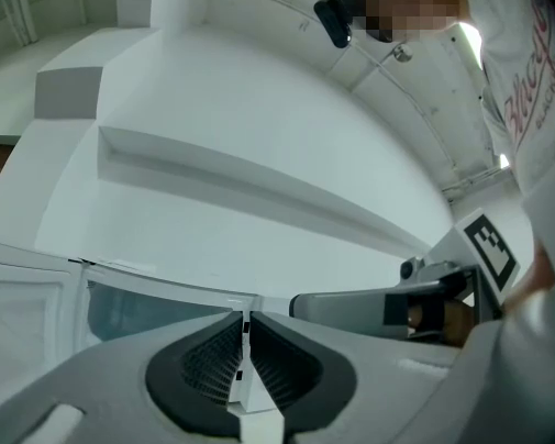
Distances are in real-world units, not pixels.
[INFO] dist the spot at pixel (163, 129) to the spot at pixel (230, 231): 490 mm
[INFO] depth reading for the spot at pixel (392, 270): 1205 mm
[INFO] farther one between the spot at pixel (201, 145) and the spot at pixel (268, 232): The spot at pixel (268, 232)
[INFO] range to the spot at pixel (368, 318): 92 mm
[INFO] depth margin the spot at pixel (365, 161) over the spot at pixel (230, 231): 468 mm
[INFO] depth of the spot at pixel (163, 129): 492 mm
